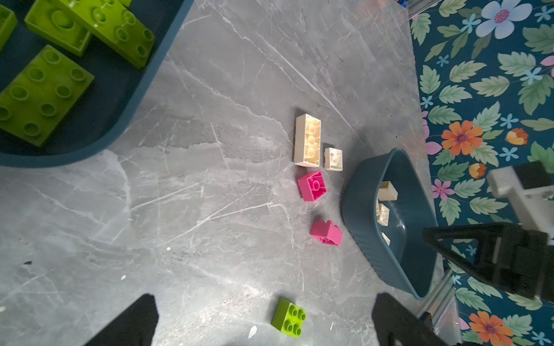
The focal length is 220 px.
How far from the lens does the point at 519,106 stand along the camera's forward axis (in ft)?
1.801

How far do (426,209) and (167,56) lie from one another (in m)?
0.506

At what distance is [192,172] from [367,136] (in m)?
0.356

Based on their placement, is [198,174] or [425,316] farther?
[425,316]

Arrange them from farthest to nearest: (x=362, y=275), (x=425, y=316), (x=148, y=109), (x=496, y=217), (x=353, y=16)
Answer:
(x=496, y=217), (x=425, y=316), (x=353, y=16), (x=362, y=275), (x=148, y=109)

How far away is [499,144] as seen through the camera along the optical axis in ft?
1.910

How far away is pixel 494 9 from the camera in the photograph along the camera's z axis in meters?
0.556

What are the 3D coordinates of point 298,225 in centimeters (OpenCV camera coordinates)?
(2.9, 6.9, 31.2)

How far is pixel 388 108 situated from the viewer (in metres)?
0.519

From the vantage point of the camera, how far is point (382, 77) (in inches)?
20.39

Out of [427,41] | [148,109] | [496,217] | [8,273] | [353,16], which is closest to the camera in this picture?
[8,273]

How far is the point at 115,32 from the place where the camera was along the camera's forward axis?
0.570 ft

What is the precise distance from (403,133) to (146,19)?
0.558 meters

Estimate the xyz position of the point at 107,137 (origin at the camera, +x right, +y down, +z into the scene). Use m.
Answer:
(-0.101, -0.020, 0.130)

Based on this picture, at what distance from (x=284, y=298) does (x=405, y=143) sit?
0.465 metres

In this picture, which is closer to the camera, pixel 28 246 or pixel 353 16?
pixel 28 246

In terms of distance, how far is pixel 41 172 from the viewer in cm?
15.7

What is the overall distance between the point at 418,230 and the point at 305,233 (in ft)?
1.031

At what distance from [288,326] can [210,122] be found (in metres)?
0.237

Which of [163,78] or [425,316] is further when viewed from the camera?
[425,316]

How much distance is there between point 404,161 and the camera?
0.408 m

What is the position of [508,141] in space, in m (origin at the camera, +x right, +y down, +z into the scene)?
(0.567, -0.071, 0.571)

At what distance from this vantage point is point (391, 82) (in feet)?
1.786
